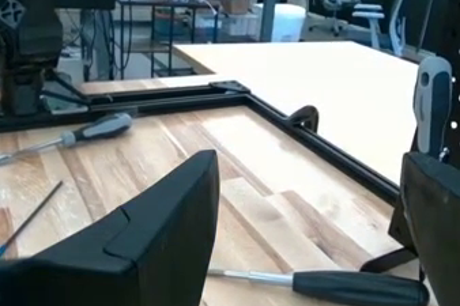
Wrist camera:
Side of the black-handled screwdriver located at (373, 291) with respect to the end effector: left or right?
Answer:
right
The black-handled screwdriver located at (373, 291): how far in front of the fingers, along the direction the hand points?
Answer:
0.200 m
